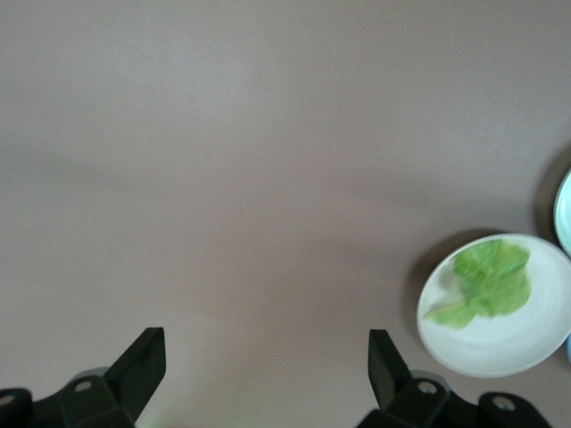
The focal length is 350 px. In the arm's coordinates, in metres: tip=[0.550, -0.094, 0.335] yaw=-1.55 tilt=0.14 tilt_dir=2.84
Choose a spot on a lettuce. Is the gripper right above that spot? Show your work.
Lettuce: at (488, 267)
Where the gripper would land: (291, 208)
Error right in the image ≈ 0.281 m
Error up in the image ≈ -0.087 m
Image right, in the arm's axes = (cos(yaw), sin(yaw)) = (cos(-1.55), sin(-1.55)) = (0.021, -1.000)
Image up, in the arm's axes = (-sin(yaw), cos(yaw)) = (1.000, 0.021)
Move = error right × image right + error up × image up = 0.281 × (0.021, -1.000) + (-0.087) × (1.000, 0.021) = (-0.081, -0.283) m
Target = tip + move = (0.550, -0.094) + (-0.081, -0.283) = (0.469, -0.377) m
Length of the move = √((-0.081)² + (-0.283)²) = 0.294 m
Lined up (within 0.02 m)? 0.294 ≥ 0.02, so no
